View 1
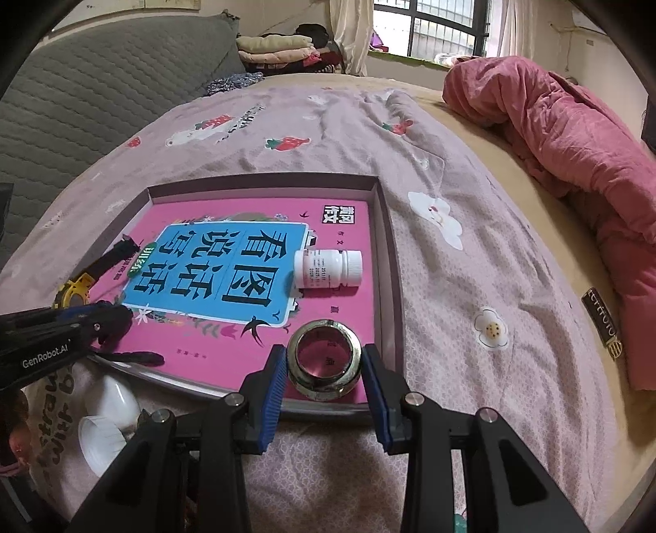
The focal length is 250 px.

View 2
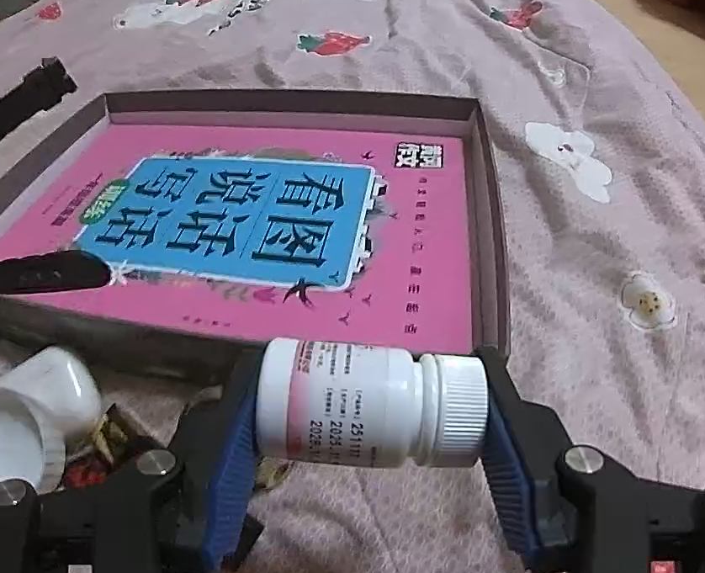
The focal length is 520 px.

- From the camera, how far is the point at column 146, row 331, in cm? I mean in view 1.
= 15.7
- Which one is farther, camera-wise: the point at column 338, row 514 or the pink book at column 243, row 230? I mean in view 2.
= pink book at column 243, row 230
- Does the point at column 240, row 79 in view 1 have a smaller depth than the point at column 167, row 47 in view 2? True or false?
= False
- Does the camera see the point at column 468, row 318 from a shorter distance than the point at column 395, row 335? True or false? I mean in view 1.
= False
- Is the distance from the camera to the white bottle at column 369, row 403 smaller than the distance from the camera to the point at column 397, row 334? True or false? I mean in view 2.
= True
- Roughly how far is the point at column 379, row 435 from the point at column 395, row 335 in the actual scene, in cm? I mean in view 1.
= 7.1
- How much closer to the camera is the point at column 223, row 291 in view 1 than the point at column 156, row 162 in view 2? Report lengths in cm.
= 15.8
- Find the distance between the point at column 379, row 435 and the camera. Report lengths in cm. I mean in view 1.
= 7.2
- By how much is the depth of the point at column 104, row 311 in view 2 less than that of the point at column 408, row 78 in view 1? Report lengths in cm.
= 156.9
